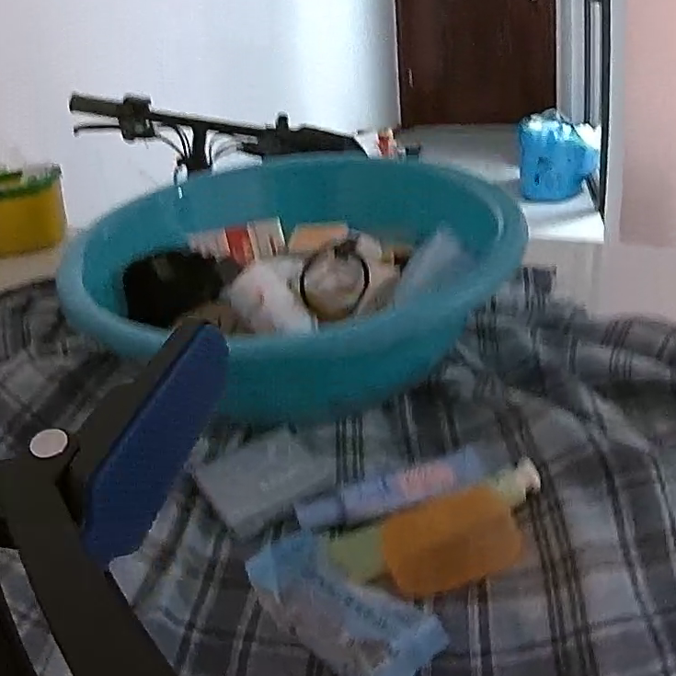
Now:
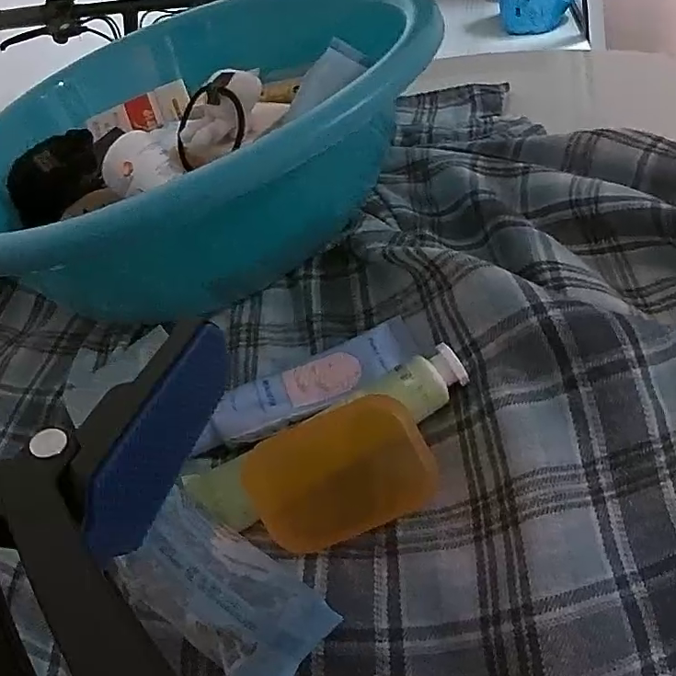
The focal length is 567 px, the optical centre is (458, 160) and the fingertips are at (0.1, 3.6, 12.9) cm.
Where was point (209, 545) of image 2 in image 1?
[347, 587]
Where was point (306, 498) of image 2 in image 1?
[418, 559]
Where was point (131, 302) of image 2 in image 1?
[261, 405]
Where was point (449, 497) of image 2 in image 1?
[526, 562]
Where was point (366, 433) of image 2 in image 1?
[467, 515]
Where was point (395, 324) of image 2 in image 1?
[479, 446]
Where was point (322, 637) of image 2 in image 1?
[431, 657]
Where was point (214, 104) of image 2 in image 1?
[342, 259]
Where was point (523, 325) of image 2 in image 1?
[582, 451]
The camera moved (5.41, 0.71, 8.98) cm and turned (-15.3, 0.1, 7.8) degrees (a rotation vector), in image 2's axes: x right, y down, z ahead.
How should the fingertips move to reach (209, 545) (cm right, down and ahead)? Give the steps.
Same point in image 1: (347, 587)
Lens distortion: too large to triangulate
Depth by eye ≈ 13.1 cm
Right of the camera ≈ -7.6 cm
Down from the camera ≈ 11.8 cm
Offset = (right, down, depth) − fingertips = (-7.6, 11.8, 13.1) − (0.1, 3.6, 12.9) = (-7.7, 8.2, 0.2) cm
Between the fingers? no
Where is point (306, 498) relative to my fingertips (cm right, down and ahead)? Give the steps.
Same point in image 1: (418, 559)
Lens distortion: too large to triangulate
Depth by eye ≈ 15.3 cm
Right of the camera ≈ -4.9 cm
Down from the camera ≈ 10.8 cm
Offset = (right, down, depth) − fingertips = (-4.9, 10.8, 15.3) − (0.1, 3.6, 12.9) = (-5.0, 7.2, 2.4) cm
Between the fingers? no
